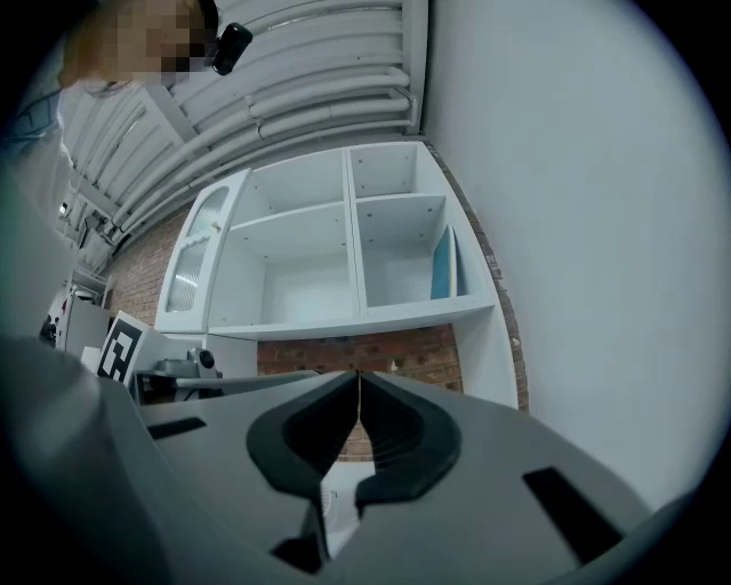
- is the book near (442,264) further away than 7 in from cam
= Yes.
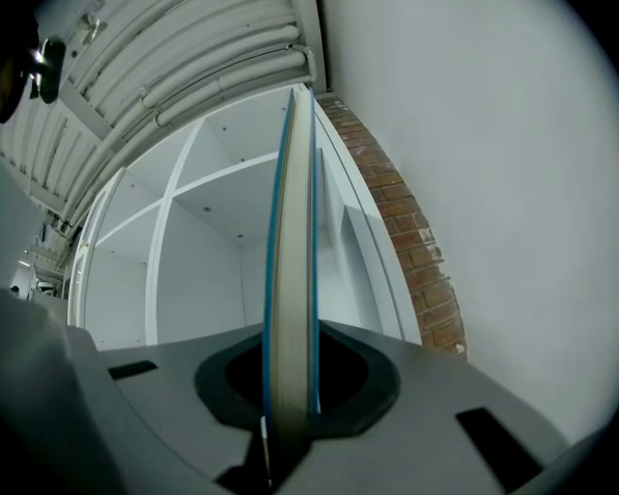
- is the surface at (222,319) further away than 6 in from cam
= Yes.
